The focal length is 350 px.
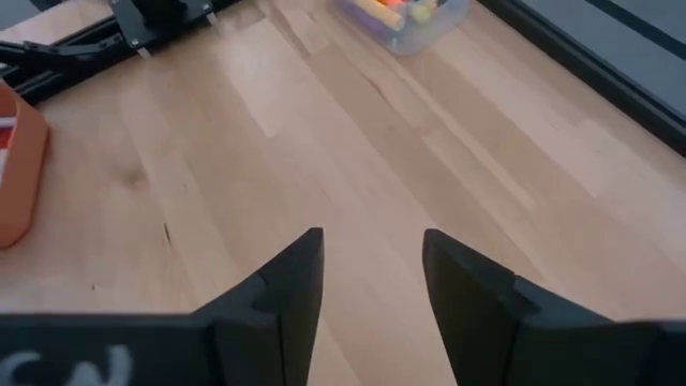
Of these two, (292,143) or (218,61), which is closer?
(292,143)

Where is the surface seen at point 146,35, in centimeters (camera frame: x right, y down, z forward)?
(-26.9, -21.8, 47.6)

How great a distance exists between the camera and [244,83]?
455 mm

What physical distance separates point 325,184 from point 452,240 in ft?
0.932

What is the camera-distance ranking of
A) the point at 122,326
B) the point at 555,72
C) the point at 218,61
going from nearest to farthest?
the point at 122,326
the point at 555,72
the point at 218,61

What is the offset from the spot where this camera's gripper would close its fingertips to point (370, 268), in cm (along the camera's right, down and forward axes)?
(1.9, 5.4, 22.5)

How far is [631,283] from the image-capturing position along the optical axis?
0.996 ft

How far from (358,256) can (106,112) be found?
1.281ft

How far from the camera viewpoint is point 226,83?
45.8 cm

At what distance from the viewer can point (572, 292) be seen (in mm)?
306

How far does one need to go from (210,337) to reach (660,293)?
40.0cm

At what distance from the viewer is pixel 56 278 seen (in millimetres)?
362

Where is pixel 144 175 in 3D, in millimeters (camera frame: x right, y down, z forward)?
(-232, -21, 408)

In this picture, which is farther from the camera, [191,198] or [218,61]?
[218,61]

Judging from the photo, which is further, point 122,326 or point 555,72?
point 555,72

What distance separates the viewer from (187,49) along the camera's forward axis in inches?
19.51

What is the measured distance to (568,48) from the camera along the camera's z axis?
402mm

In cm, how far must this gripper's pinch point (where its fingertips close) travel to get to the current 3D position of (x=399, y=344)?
22.9

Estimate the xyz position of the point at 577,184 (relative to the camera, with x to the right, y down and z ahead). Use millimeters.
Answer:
(240, -8, 347)

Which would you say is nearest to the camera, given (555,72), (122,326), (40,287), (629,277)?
(122,326)

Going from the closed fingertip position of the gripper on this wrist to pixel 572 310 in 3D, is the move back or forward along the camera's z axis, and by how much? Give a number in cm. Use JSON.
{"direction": "back", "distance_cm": 4.8}

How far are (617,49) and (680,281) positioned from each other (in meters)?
1.693

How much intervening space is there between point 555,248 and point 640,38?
1810 millimetres

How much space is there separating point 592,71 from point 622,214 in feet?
0.555

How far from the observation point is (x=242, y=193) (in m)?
0.383

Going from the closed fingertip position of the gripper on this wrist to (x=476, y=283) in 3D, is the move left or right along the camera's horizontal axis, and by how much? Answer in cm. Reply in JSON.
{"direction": "right", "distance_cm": 1.8}

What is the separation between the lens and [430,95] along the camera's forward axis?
415mm
